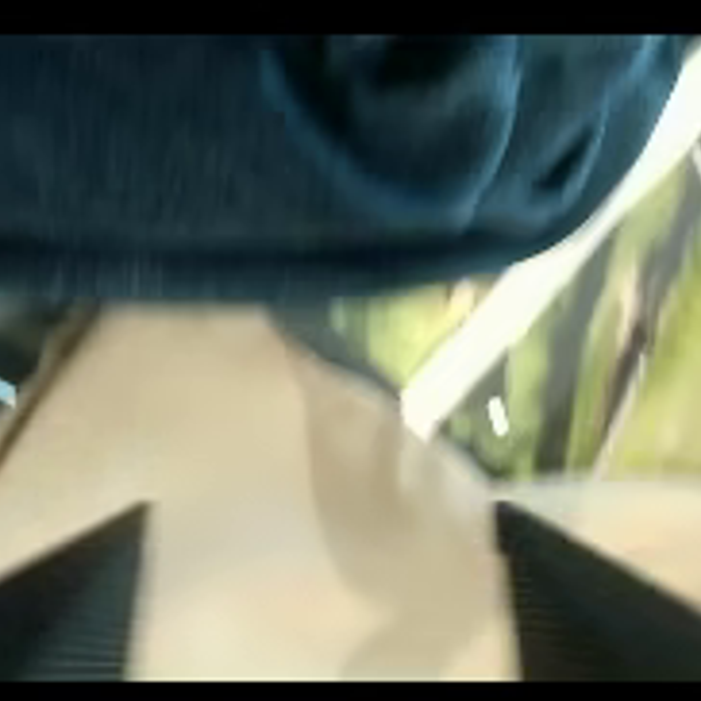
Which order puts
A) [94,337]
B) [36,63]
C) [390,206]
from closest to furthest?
1. [36,63]
2. [390,206]
3. [94,337]

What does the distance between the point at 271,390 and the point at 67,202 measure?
0.13 meters

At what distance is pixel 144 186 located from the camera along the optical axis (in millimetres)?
147

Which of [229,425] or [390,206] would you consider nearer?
[390,206]

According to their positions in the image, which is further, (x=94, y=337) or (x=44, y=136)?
(x=94, y=337)

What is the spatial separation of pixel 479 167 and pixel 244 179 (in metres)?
0.05

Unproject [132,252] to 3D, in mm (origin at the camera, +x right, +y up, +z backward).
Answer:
(-40, 18, -170)

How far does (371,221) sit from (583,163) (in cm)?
7.7

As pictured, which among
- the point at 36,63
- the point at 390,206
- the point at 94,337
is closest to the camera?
the point at 36,63

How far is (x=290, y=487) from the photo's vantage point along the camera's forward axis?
28.9 centimetres

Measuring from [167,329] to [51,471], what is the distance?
50 millimetres

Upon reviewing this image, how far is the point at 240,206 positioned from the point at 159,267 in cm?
2.8

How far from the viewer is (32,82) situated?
127 mm

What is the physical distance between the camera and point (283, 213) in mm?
165

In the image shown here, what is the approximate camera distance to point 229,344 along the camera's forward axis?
0.26m

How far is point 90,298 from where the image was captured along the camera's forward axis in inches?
7.07

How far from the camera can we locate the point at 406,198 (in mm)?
174

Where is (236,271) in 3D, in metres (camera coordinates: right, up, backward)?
(-0.023, 0.016, -0.190)

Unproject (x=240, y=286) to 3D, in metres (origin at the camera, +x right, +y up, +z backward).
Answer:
(-0.023, 0.013, -0.195)

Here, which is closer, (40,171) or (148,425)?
(40,171)

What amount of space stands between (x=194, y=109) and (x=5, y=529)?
0.15 metres

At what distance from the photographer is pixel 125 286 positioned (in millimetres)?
180

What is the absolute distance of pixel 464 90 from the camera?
0.16 m
